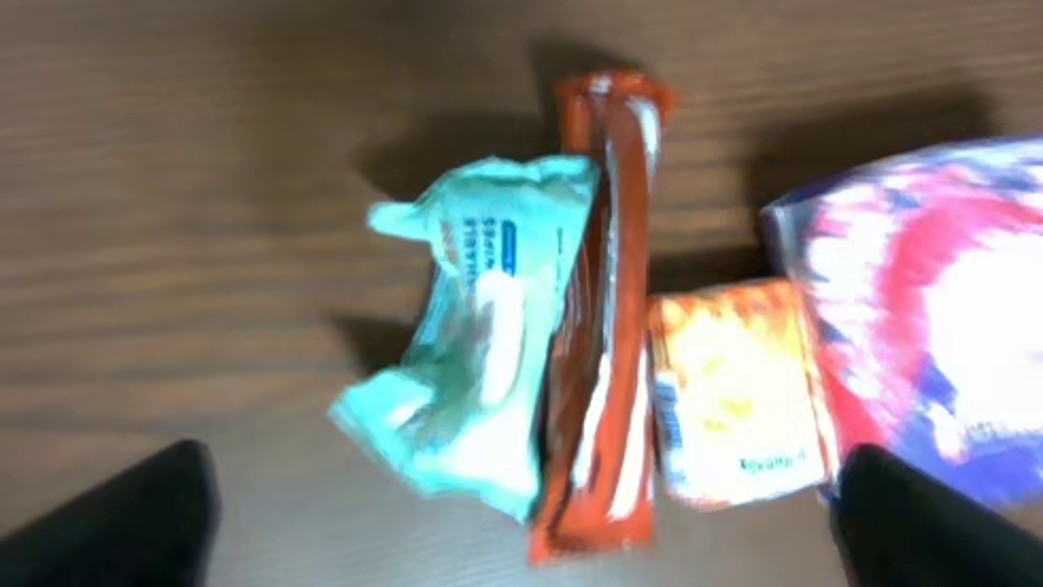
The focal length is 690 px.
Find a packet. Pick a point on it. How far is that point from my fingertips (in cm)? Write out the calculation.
Where the fingertips would meet: pixel (512, 481), depth ≈ 9.5 cm
Packet: pixel (440, 413), depth ≈ 21.6 cm
Forward = object depth - fingertip depth = 21.6 - 9.5 = 12.1 cm
Right of the fingertips ≈ -2.4 cm
Down from the fingertips ≈ 2.1 cm
Total distance = √(forward² + right² + down²) = √(12.1² + (-2.4)² + 2.1²) = 12.5 cm
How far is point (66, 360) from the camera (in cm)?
22.9
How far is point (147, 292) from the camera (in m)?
0.236
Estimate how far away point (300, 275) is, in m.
0.246
